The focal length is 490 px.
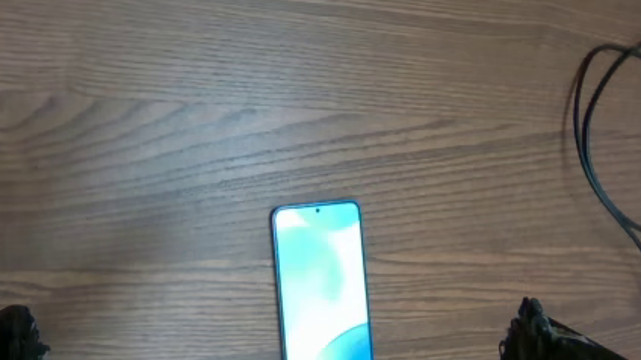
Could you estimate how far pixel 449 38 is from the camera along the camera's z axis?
46.3 cm

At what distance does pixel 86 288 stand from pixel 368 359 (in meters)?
0.23

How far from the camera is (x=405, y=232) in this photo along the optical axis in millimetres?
439

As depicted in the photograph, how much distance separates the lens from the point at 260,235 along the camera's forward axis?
0.39 meters

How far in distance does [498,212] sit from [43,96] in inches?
15.83

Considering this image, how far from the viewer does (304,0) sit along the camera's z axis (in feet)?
1.34

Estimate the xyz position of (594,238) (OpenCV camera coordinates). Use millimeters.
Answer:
(279, 59, 526)

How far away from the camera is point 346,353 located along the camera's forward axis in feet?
1.33

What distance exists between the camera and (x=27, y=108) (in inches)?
12.79

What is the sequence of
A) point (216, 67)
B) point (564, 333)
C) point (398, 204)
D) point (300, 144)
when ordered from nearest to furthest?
point (564, 333) → point (216, 67) → point (300, 144) → point (398, 204)

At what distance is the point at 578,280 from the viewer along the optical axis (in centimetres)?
51.5

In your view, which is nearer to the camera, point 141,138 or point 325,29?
point 141,138

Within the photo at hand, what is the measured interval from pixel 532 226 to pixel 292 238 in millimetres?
250

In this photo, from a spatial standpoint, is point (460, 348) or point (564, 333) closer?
point (564, 333)

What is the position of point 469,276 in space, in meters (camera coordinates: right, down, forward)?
(0.135, 0.087, 0.464)

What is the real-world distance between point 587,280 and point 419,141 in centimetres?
23.7

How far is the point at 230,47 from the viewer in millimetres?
382

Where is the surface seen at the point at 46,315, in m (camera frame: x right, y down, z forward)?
(-0.190, 0.094, 0.328)

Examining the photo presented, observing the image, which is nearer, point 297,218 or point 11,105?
point 11,105

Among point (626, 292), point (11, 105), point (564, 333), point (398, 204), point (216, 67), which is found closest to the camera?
point (564, 333)

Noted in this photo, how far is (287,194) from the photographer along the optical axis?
0.40m

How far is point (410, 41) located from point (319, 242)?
7.85 inches

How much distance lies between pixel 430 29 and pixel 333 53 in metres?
0.10
